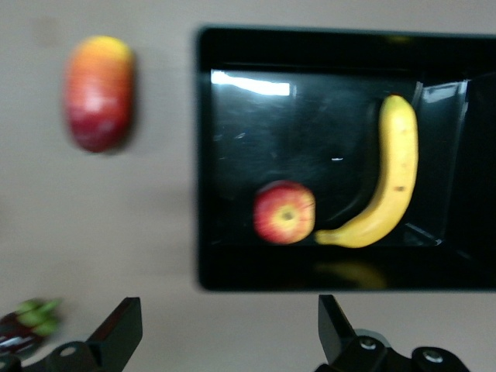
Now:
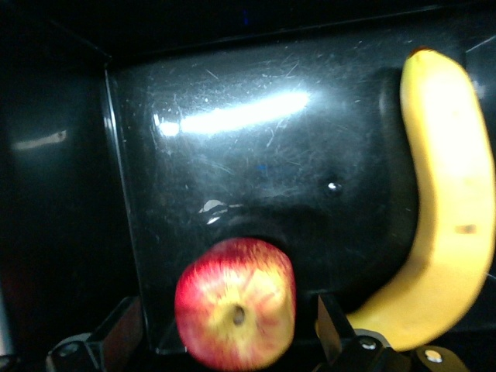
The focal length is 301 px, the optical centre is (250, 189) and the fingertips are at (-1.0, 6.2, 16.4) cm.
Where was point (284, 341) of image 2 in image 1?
[308, 230]
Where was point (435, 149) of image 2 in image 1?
[391, 147]
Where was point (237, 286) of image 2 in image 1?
[291, 201]
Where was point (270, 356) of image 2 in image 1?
[300, 237]
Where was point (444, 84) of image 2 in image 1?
[402, 115]
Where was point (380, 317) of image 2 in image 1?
[350, 230]
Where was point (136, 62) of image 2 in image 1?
[231, 68]
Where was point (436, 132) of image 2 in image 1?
[394, 139]
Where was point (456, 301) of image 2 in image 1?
[387, 224]
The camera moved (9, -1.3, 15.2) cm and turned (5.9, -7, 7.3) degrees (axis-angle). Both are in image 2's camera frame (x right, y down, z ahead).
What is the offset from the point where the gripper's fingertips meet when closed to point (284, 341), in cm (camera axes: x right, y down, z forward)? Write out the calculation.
In image 1: (308, 230)
Lens distortion: small
Without the rotation = (308, 230) rotated by (-5.9, 7, -7.3) degrees = (356, 253)
Shift in y = 253 - 341 = -88 px
Pixels from centre = 253 - 189 = 64 px
Depth = (focal length * move down - pixels from centre * move ahead) / shift = (301 * (-1.3) - 64 * 15.2) / (-88) = (-391.3 - 972.8) / (-88) = -1364.1 / (-88) = 15.5 cm
Right of the camera = (x - centre x) * depth / focal length = (284 - 250) * 15.5 / 301 = 1.8 cm
Down from the camera = (y - centre y) * depth / focal length = (341 - 189) * 15.5 / 301 = 7.8 cm
Offset = (right, down, depth) - fingertips = (1.8, 7.8, 15.5) - (-1.0, 6.2, 16.4) = (2.8, 1.6, -0.9) cm
If I closed now, would that point be between the fingertips? maybe
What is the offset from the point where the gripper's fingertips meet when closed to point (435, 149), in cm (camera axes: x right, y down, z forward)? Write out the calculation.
In image 1: (391, 147)
Lens distortion: small
Without the rotation = (391, 147) rotated by (-5.9, 7, -7.3) degrees = (432, 156)
Shift in y = 156 - 149 = 7 px, too small to triangulate
Depth ≈ 17.2 cm
Right of the camera = (x - centre x) * depth / focal length = (435 - 250) * 17.2 / 301 = 10.6 cm
Down from the camera = (y - centre y) * depth / focal length = (149 - 189) * 17.2 / 301 = -2.3 cm
Offset = (right, down, depth) - fingertips = (10.6, -2.3, 17.2) - (-1.0, 6.2, 16.4) = (11.6, -8.5, 0.8) cm
If I closed now, would that point be between the fingertips? no
